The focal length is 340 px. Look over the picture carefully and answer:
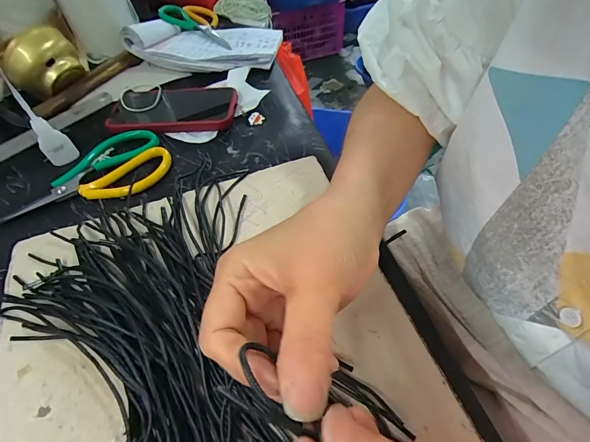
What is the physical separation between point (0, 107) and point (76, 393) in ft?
1.406

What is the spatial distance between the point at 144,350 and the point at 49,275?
0.398 feet

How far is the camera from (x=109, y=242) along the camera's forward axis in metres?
0.305

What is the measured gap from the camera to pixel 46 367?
0.247 metres

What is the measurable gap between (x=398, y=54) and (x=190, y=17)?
0.478 m

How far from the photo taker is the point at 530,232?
231 mm

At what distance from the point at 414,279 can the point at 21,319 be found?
35.9cm

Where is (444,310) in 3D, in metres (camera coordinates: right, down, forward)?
(0.151, 0.091, 0.349)

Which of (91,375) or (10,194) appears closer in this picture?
(91,375)

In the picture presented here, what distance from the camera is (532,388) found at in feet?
0.949

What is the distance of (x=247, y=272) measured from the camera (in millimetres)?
167

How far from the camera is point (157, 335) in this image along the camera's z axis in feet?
0.808

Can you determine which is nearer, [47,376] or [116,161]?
[47,376]

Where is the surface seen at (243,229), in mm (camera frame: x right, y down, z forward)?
(-47, 8, 310)

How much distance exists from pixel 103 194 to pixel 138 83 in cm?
23.0

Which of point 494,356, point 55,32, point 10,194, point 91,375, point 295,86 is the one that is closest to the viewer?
point 91,375

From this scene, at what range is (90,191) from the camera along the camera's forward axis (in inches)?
14.89

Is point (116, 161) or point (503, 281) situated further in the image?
point (116, 161)

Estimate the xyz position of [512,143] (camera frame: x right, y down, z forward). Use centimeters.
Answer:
(14.0, -5.0, 22.1)

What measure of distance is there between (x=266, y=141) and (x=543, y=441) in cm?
39.3

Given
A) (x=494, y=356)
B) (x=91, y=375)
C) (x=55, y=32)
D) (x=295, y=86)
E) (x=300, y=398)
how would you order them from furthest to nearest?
(x=295, y=86) → (x=55, y=32) → (x=494, y=356) → (x=91, y=375) → (x=300, y=398)

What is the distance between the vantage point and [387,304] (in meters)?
0.257

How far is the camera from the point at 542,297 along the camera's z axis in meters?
0.236
